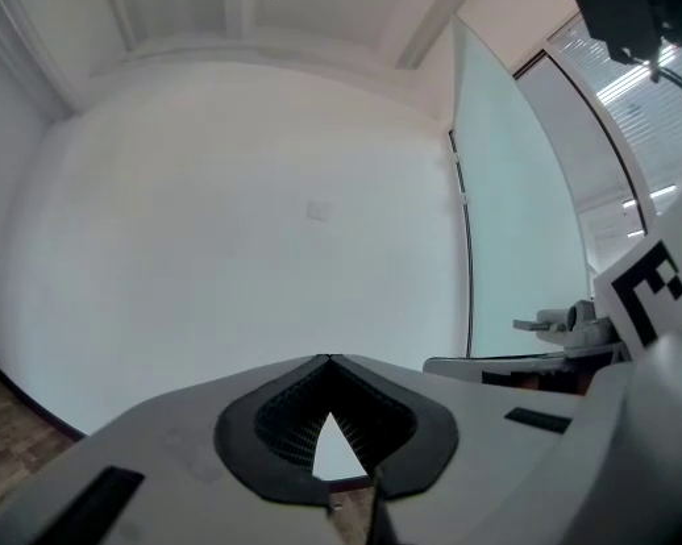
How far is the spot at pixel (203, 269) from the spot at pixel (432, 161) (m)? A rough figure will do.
1.49
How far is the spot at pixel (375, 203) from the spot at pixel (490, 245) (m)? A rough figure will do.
0.67
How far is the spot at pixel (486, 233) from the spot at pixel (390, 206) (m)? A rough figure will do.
0.57
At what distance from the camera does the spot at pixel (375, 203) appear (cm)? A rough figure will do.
100
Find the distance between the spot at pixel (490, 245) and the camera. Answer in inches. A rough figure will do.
37
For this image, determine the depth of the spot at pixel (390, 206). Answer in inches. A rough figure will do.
40
